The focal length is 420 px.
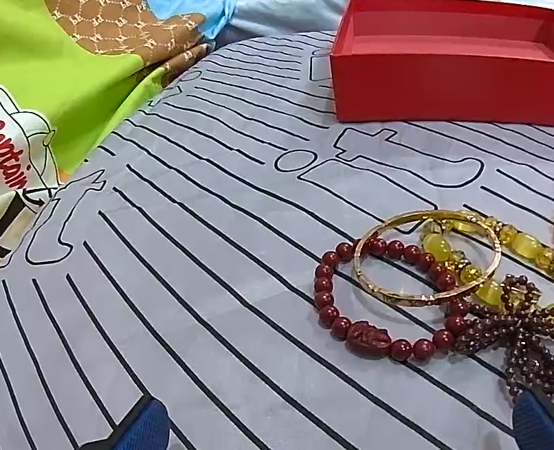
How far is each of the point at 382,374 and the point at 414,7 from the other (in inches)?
16.79

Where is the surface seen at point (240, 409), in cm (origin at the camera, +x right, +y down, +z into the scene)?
(-1.4, 6.4, 13.7)

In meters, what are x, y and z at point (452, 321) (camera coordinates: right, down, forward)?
(0.063, 0.034, 0.140)

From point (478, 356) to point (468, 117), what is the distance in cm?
18.0

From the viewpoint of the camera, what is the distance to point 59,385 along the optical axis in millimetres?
156

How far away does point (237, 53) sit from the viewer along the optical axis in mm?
468

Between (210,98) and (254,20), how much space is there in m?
0.294

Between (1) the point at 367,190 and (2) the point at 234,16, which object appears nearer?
(1) the point at 367,190

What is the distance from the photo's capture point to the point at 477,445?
4.29 inches

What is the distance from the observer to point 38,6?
37.0 cm

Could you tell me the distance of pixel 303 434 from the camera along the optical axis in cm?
12.6

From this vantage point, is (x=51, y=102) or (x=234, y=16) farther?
(x=234, y=16)

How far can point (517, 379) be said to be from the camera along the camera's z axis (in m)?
0.122

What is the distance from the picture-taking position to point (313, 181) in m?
0.231

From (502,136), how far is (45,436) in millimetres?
299

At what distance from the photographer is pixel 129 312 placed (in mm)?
182

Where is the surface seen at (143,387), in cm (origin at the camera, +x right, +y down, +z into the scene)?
(-5.4, 6.1, 15.1)

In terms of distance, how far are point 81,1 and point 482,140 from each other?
0.466 metres

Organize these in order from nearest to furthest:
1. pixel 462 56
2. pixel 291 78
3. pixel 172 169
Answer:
pixel 462 56
pixel 172 169
pixel 291 78

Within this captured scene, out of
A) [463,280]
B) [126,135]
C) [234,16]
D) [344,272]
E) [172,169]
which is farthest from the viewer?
[234,16]

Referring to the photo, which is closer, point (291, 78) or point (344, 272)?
point (344, 272)

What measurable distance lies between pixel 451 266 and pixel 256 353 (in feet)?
0.288

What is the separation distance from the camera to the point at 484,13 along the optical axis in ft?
1.309
